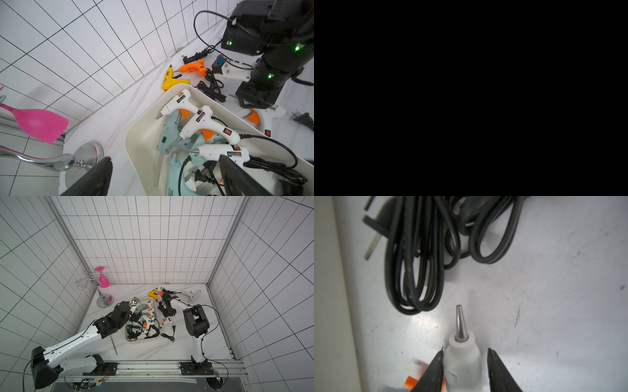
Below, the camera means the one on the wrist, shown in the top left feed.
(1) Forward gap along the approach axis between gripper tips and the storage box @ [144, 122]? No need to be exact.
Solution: 0.21 m
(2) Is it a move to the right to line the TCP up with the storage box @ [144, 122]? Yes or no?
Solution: no
